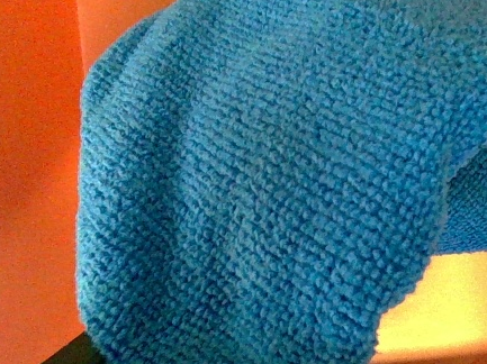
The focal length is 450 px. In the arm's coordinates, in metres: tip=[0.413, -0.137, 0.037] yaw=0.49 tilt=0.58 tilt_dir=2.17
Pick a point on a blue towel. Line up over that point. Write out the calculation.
Blue towel: pixel (294, 189)
Spot straight below the gripper: (328, 305)
Offset right in the picture ≈ -0.006 m
Offset up in the picture ≈ 0.023 m
Picture right, in the arm's axes = (cos(yaw), sin(yaw)) = (cos(0.49), sin(0.49)) = (0.882, 0.471)
Picture up, in the arm's axes = (-sin(yaw), cos(yaw)) = (-0.471, 0.882)
Move = offset right × picture right + offset up × picture up = -0.006 × (0.882, 0.471) + 0.023 × (-0.471, 0.882) = (-0.016, 0.017) m
Goal = tip + move = (0.413, -0.137) + (-0.016, 0.017) = (0.397, -0.120) m
Distance to move = √((-0.016)² + 0.017²) = 0.023 m
Lined up before the move (within 0.02 m)? 0.023 ≥ 0.02, so no
